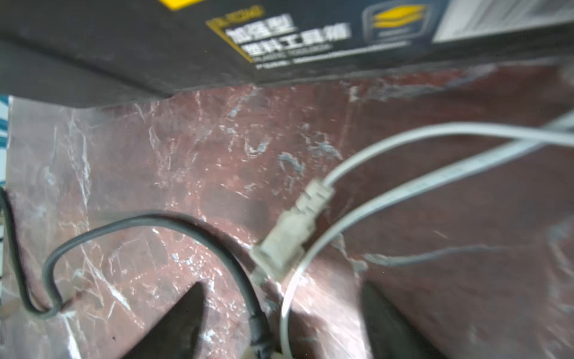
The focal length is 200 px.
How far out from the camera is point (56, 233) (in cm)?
23.2

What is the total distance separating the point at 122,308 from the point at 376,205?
0.230m

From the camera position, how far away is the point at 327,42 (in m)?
0.062

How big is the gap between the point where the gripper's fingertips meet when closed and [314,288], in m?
0.021

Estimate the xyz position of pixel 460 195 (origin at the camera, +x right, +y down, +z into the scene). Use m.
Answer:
(0.073, 0.007, 0.082)

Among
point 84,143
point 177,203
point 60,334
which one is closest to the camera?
point 177,203

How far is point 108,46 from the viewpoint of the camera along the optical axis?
0.074m

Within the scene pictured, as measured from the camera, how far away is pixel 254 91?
0.120m

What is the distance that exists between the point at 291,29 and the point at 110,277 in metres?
0.245

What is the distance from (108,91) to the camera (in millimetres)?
127

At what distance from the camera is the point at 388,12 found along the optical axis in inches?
1.90

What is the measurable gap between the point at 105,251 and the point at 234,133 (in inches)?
6.94

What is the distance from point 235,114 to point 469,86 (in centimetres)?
11.4

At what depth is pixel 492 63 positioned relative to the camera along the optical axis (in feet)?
0.247

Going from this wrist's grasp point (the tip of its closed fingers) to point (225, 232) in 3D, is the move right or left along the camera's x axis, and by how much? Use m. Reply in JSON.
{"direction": "left", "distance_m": 0.038}

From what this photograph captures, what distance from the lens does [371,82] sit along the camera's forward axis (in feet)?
0.307

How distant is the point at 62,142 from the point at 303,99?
280 millimetres

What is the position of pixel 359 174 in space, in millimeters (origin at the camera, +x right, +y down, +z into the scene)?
(37, -1, 98)

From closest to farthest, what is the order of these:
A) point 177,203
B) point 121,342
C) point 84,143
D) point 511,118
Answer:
point 511,118, point 177,203, point 121,342, point 84,143

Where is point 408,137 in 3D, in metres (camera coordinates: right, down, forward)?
(0.056, -0.017, 0.089)

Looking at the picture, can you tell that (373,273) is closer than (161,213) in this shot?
Yes

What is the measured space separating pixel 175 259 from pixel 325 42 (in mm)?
162

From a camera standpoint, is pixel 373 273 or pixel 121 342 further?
pixel 121 342

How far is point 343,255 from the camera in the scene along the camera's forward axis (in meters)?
0.102

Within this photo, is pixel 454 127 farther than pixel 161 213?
No

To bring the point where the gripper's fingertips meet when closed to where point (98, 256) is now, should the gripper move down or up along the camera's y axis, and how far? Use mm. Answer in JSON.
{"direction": "down", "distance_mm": 21}

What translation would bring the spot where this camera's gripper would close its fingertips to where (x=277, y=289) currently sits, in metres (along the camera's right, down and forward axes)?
(-0.003, 0.010, 0.021)
